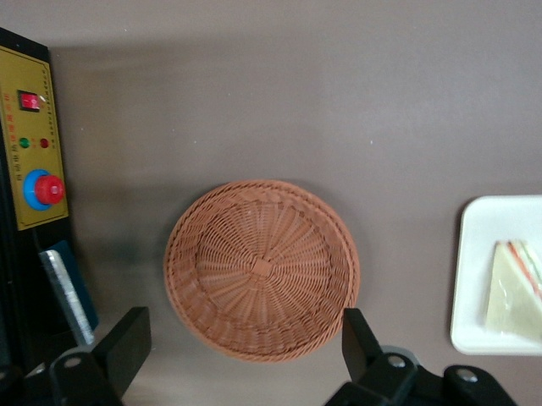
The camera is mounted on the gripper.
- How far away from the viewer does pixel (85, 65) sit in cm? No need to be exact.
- around 49 cm
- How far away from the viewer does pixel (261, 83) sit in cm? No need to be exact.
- around 48 cm
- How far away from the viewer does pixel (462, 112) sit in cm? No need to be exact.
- around 47 cm
